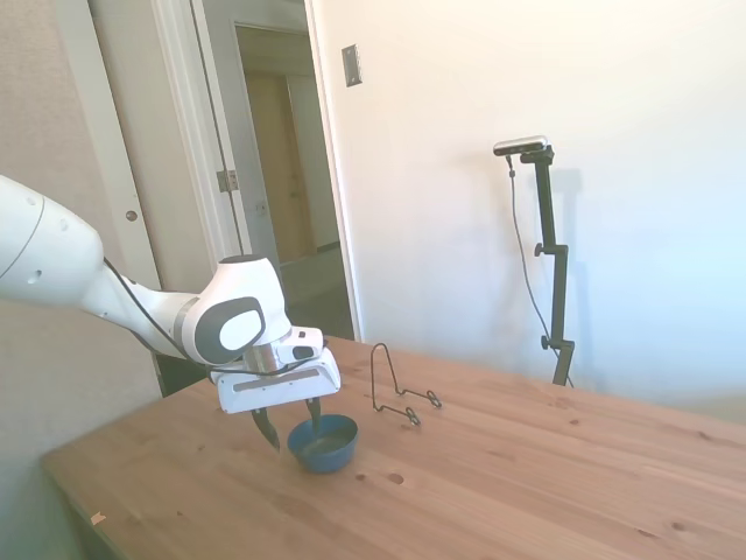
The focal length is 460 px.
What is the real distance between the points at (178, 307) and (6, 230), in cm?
24.4
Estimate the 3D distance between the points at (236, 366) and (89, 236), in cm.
33.2
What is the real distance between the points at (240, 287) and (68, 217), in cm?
23.4
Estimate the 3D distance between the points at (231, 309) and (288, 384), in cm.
19.1
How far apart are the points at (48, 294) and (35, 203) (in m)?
0.089
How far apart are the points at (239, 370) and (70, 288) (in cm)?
31.4
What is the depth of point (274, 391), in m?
0.750
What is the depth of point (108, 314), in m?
0.607
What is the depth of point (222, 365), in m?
0.745
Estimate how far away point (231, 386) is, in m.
0.742
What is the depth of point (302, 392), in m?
0.753
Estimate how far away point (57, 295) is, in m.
0.463
